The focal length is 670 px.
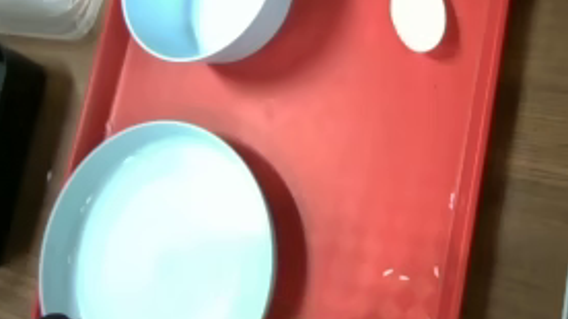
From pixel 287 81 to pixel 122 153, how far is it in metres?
0.127

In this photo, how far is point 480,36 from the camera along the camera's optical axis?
38.1 centimetres

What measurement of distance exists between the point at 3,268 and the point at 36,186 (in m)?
0.065

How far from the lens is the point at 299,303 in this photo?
41.9cm

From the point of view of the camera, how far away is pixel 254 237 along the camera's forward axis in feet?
1.432

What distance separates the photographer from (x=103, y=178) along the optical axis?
494 millimetres

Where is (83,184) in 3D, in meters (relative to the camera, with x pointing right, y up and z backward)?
(-0.135, -0.016, -0.494)

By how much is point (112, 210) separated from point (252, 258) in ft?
0.391

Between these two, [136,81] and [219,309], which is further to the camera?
[136,81]

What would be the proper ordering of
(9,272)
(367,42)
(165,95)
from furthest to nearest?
(9,272)
(165,95)
(367,42)

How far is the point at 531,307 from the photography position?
0.351 metres

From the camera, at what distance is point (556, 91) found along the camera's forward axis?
358 mm

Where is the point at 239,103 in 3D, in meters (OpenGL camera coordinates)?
(-0.028, 0.038, -0.462)

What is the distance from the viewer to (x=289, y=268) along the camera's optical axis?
42.6cm

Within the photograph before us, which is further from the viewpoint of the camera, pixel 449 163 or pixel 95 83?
pixel 95 83

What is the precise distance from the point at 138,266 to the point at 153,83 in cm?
12.9

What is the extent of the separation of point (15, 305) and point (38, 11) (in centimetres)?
22.1

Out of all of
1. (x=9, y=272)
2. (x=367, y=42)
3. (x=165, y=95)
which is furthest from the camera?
(x=9, y=272)

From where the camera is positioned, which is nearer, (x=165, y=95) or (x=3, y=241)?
(x=165, y=95)

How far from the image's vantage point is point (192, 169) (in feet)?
1.529

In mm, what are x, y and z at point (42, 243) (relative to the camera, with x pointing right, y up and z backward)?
(-162, -56, -497)

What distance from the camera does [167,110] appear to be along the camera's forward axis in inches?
19.34
